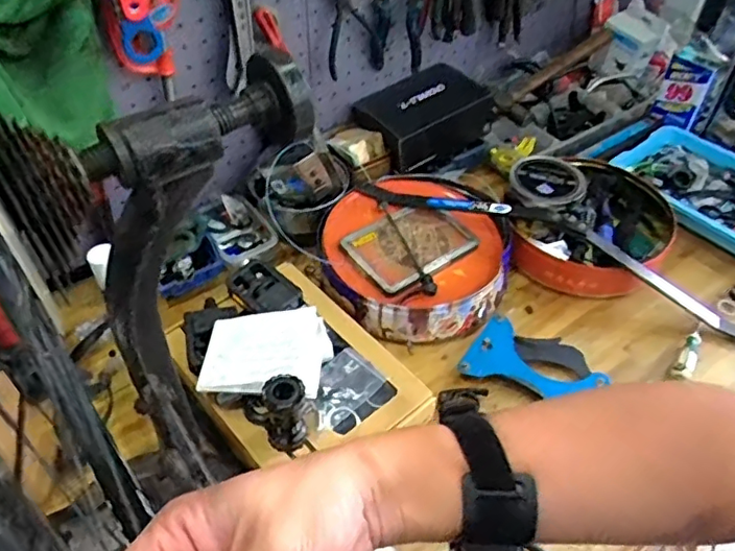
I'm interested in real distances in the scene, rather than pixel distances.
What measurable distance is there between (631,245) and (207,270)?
72.7 cm

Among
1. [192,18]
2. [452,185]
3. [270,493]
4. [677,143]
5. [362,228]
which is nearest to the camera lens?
[270,493]

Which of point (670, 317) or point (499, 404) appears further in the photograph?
point (670, 317)

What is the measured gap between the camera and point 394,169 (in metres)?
1.055

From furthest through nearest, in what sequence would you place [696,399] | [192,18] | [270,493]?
[192,18]
[696,399]
[270,493]

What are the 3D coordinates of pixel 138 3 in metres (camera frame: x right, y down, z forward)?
(-0.269, -0.320, 0.713)

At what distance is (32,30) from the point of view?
0.672 metres

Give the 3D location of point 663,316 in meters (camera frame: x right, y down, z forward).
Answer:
(0.456, 0.063, 0.934)

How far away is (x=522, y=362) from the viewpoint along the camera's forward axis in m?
0.850

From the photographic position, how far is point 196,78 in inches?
34.40

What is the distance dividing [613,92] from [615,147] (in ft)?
0.536

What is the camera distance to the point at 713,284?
1061 millimetres

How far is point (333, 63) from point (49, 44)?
445 mm

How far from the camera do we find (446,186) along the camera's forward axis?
1.016 m

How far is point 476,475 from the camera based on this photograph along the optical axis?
0.965 ft

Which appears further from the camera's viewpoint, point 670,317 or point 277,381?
point 670,317

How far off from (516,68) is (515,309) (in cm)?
54.1

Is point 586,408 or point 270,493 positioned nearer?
point 270,493

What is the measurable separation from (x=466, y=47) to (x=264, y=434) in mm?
767

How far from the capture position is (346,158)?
99.3 cm

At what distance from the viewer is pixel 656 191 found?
108.7cm

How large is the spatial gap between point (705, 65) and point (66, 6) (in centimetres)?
107.0

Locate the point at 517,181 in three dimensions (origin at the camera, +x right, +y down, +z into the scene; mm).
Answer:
(249, -157, 1009)
